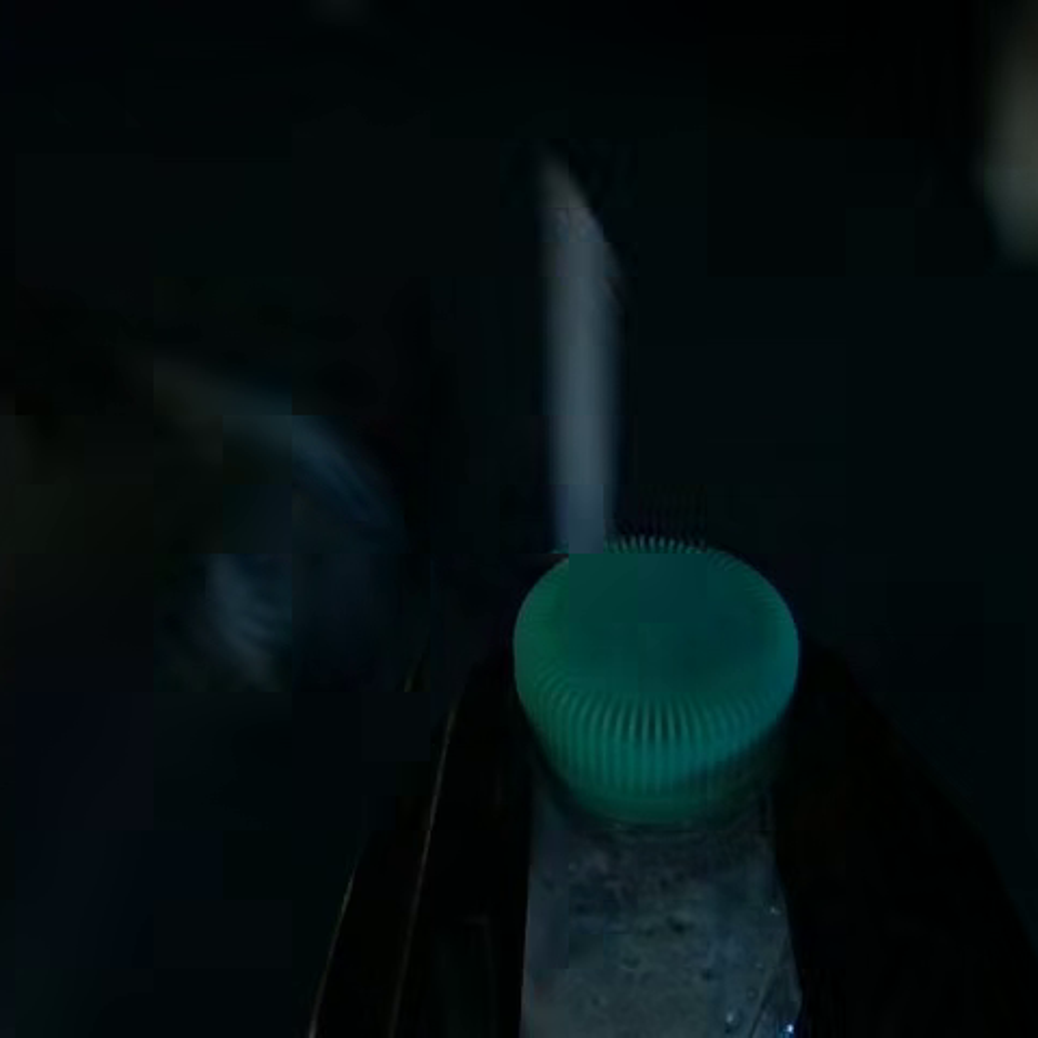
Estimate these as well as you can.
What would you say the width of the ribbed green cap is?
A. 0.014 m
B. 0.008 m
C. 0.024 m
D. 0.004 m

C

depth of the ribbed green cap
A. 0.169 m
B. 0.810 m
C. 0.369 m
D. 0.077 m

D

